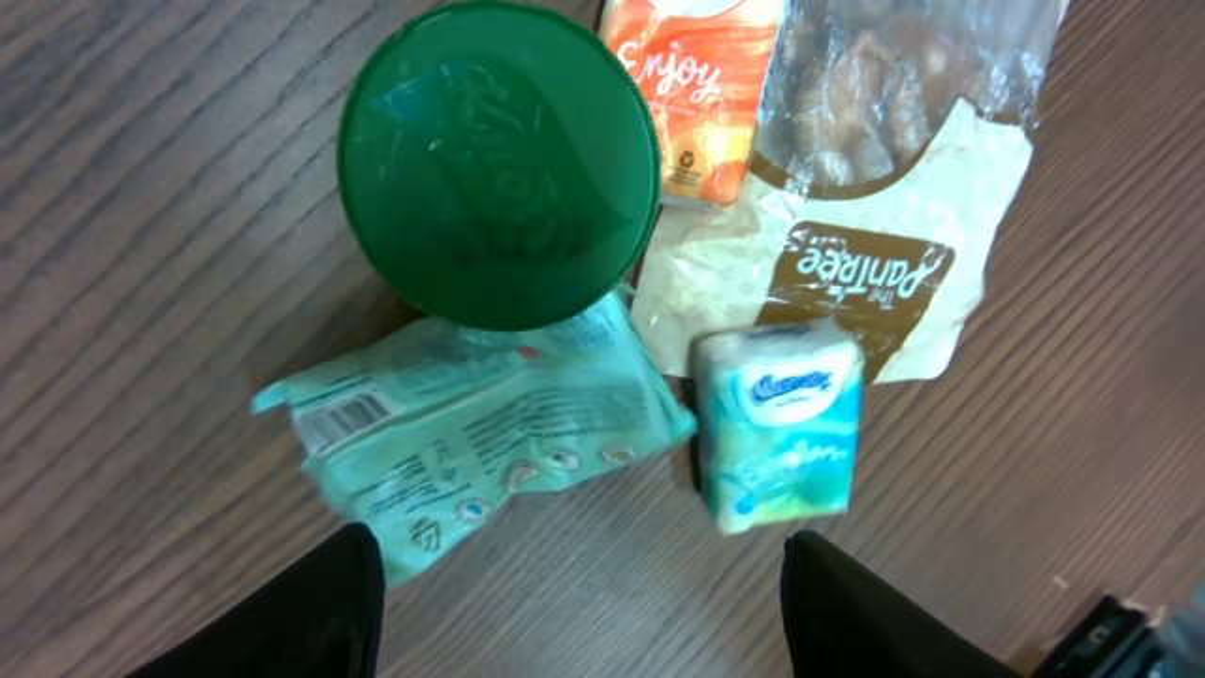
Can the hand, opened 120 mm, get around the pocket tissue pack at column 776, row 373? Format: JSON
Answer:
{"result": true}
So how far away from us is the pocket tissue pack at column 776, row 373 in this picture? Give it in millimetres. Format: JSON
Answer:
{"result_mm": 201}
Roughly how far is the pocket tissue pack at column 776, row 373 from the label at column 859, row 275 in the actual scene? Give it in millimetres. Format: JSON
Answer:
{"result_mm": 50}
